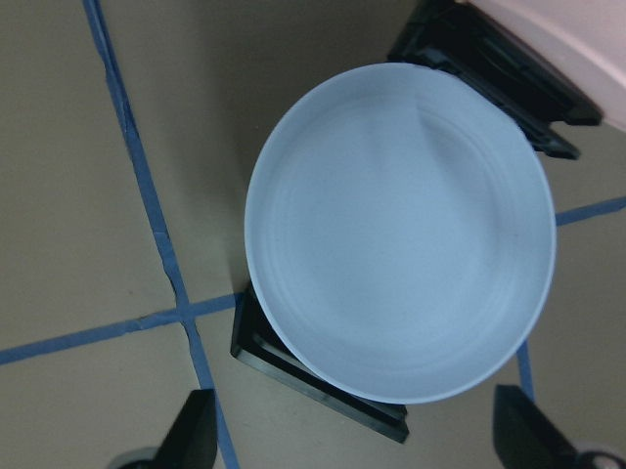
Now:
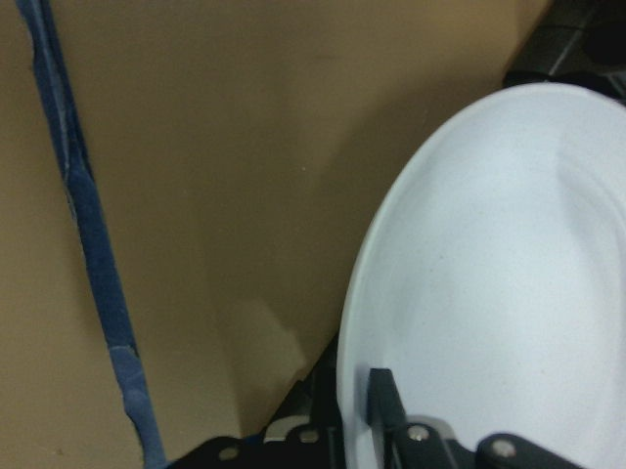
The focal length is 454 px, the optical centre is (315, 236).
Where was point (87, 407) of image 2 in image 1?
[144, 267]
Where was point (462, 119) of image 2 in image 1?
[325, 89]
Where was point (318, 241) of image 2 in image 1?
hidden
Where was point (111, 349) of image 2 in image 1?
[154, 233]
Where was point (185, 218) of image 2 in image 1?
[189, 159]
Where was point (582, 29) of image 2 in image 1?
[422, 24]
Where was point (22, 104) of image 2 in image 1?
[103, 102]
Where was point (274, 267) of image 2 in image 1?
[243, 187]
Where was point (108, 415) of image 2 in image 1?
[155, 272]
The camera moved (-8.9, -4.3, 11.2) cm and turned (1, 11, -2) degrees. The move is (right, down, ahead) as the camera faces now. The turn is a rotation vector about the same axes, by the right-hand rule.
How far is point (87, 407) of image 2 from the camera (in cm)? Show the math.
Match in image 1: (144, 267)
Lens distortion: small
Without the rotation = (144, 267) rotated by (-1, -11, 2) degrees = (34, 270)
Shift in y = 270 − 407 = -137 px
Pixels from centre = 270 − 236 = 34 px
Depth = (focal length × move down − pixels from centre × move ahead) / shift = (454 × (-4.3) − 34 × 11.2) / (-137) = (-1952.2 − 380.8) / (-137) = -2333 / (-137) = 17.0 cm
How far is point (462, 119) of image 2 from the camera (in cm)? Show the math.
Match in image 1: (325, 89)
Lens distortion: small
Without the rotation = (325, 89) rotated by (-1, -11, 2) degrees = (242, 95)
Shift in x = 242 − 462 = -220 px
Pixels from centre = 242 − 315 = -73 px
Depth = (focal length × move right − pixels from centre × move ahead) / shift = (454 × (-8.9) − (-73) × 11.2) / (-220) = (-4040.6 − (-817.6)) / (-220) = -3223 / (-220) = 14.7 cm
